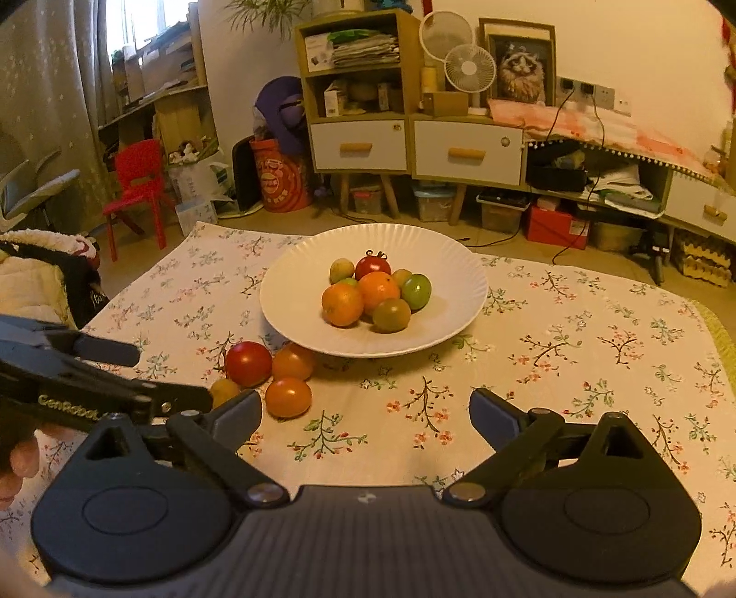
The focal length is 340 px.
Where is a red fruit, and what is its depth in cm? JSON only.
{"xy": [371, 262], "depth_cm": 33.3}
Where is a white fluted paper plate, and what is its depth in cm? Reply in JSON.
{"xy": [292, 287], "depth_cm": 32.7}
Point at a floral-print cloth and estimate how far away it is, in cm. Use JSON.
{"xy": [578, 343], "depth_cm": 26.5}
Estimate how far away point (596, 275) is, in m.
0.337
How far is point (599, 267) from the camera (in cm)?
92.3
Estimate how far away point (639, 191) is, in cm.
79.6
